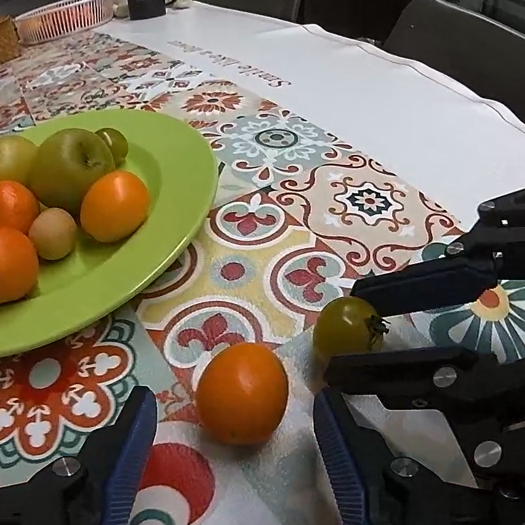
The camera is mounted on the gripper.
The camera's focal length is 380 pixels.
Prompt: Which is the more distant of the pink basket and the green apple?
Response: The pink basket.

Prompt: Tell me the width of the loose orange in the real world.
Response: 1.2 in.

Prompt: What is the depth value of the green tomato?
Response: 5.2 in.

Prompt: From the camera's point of view, is the green plate or the loose orange farther away?
Response: The green plate.

